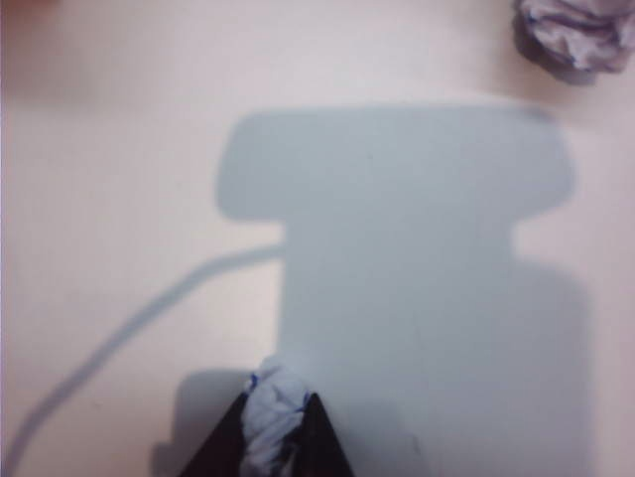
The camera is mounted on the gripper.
1. Estimate depth: pixel (82, 259). (Unit: centimeters) Tell me briefly.
Pixel (82, 259) sits 11.5 cm from the camera.
2. please estimate depth for pixel (361, 423)
(Unit: centimeters) Tell me briefly.
In camera coordinates, pixel (361, 423) has a depth of 10.9 cm.
3. Say the depth of pixel (166, 341). (Unit: centimeters) Tell me briefly.
From the lens, pixel (166, 341) is about 11.2 cm away.
4. What distance separates pixel (585, 381) from the camera in centimeters? Tell me briefly.
By my estimate, pixel (585, 381) is 10.7 cm from the camera.
5. Please compute the straight-line distance between pixel (560, 391) and pixel (166, 341). (Unit: centimeters) Answer in a sentence.
Measured point to point, pixel (560, 391) and pixel (166, 341) are 9.6 cm apart.
6. Tell me the distance between pixel (585, 381) and pixel (498, 313). (Unit: centimeters) Answer in a sentence.
The vector from pixel (585, 381) to pixel (498, 313) has a length of 2.5 cm.
7. Estimate, in the real 3D scene, the distance from pixel (361, 423) to pixel (82, 405). (Unit: centimeters) Tell me briefly.
Going straight from pixel (361, 423) to pixel (82, 405) covers 6.9 cm.
